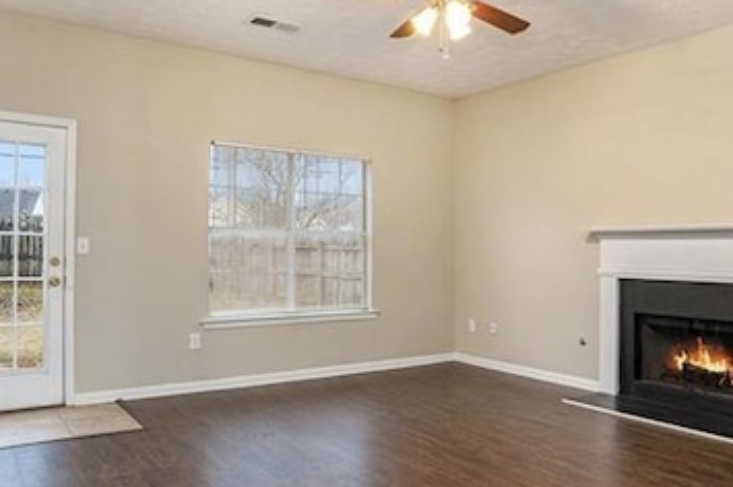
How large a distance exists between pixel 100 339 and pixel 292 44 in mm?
2712

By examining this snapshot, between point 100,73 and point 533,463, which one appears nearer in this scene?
point 533,463

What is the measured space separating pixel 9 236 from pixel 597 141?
181 inches

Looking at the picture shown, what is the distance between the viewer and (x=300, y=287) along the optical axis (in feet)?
19.7

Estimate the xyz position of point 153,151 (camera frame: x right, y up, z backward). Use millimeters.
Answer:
(-1674, 730, -5239)

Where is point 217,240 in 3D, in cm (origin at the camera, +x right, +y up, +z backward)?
(-126, 3, -560)

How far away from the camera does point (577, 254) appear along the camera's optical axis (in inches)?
218

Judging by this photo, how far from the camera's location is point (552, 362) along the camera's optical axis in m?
5.72

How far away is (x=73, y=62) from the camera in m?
4.93

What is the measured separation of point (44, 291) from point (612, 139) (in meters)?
4.57

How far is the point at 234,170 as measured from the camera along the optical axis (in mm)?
5685

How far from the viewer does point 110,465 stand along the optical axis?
3609 mm

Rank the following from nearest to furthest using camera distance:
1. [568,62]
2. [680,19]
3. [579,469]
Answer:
[579,469] → [680,19] → [568,62]

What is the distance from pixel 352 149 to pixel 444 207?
1279 millimetres

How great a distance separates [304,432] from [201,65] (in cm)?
310

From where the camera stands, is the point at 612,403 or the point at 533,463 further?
the point at 612,403

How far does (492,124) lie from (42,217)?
407cm

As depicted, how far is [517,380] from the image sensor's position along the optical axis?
5801 millimetres

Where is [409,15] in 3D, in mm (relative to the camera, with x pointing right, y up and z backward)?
(310, 1580, -4455)

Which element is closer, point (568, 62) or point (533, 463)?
point (533, 463)

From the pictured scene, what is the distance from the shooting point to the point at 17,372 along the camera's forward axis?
4744mm

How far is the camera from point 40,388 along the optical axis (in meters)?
4.81

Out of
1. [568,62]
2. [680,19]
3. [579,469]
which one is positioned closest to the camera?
[579,469]
